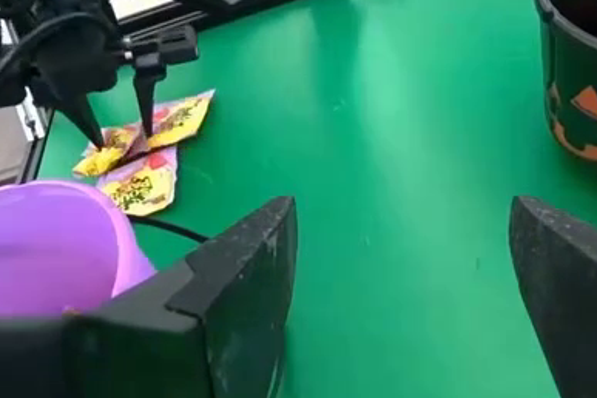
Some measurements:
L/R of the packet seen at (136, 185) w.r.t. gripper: left
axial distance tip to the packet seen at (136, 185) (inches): 12.2
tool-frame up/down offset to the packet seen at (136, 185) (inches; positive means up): -5.6
